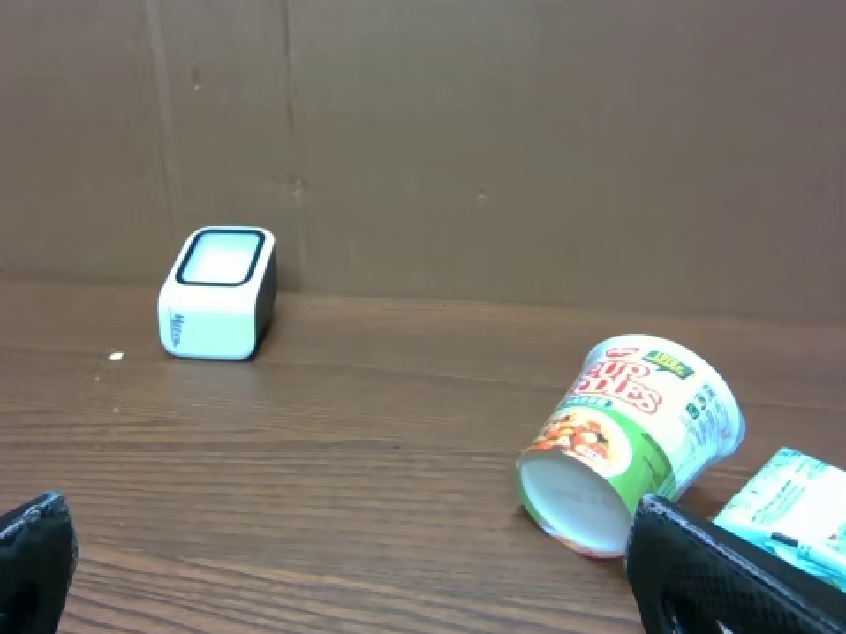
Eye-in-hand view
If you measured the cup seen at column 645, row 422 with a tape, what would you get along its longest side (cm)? 13 centimeters.
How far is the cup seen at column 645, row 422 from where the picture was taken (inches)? 12 inches.
